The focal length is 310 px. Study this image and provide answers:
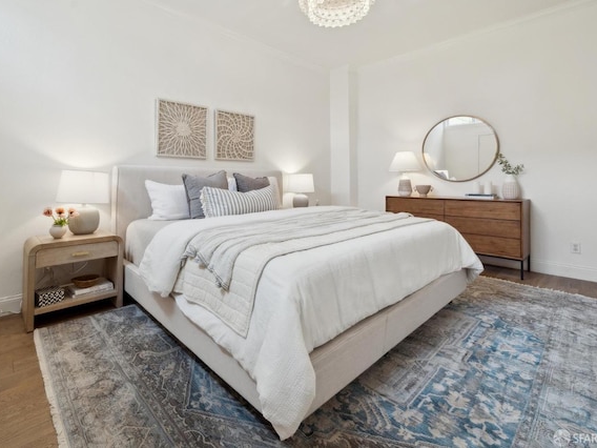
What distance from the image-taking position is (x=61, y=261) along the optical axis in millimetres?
2091

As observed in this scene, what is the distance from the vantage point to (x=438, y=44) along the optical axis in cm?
397

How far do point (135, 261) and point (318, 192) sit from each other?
3047mm

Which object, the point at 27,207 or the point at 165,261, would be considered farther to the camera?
the point at 27,207

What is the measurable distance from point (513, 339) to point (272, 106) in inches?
138

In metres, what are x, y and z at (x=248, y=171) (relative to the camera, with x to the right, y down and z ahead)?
(-0.60, -0.62, 3.65)

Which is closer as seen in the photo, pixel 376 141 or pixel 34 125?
pixel 34 125

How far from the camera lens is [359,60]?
4.48 m

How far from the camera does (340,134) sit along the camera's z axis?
4.86m

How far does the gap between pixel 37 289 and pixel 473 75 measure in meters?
4.85

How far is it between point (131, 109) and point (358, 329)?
2746 millimetres

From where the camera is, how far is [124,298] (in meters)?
2.57

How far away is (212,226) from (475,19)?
3.58m

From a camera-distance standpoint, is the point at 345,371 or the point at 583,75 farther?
the point at 583,75

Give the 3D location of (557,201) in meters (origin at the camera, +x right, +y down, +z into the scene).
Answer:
(2.68, -0.23, 3.32)

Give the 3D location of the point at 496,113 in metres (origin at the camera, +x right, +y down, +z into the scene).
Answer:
(2.25, -1.26, 3.62)

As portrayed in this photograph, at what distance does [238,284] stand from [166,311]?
832 millimetres

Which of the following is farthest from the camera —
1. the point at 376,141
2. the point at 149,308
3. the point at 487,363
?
the point at 376,141

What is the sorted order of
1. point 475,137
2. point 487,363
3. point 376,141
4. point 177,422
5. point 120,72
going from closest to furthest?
point 177,422
point 487,363
point 120,72
point 475,137
point 376,141

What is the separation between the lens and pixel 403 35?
12.2 feet

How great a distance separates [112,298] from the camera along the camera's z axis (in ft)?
8.16

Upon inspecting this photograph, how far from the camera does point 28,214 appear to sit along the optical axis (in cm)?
230

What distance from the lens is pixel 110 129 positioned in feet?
8.83
